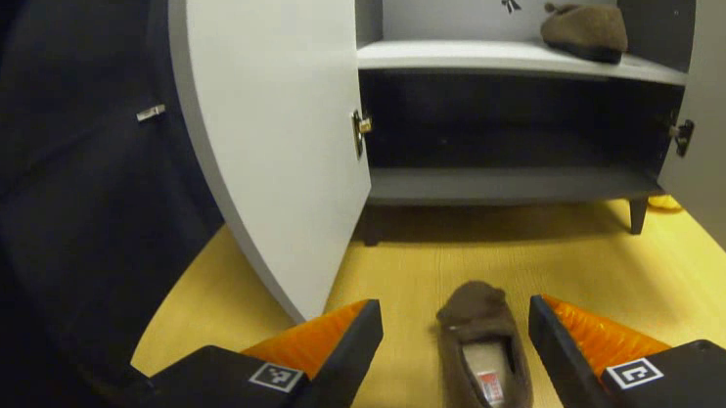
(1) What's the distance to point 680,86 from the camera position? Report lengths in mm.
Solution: 229 mm
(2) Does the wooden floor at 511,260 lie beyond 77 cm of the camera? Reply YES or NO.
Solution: NO
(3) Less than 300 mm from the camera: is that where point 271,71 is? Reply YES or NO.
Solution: YES
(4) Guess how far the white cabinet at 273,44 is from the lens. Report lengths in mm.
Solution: 179 mm
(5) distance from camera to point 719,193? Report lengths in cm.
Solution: 18.8 cm
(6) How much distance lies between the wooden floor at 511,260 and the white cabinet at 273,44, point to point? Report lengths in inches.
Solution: 17.2 in
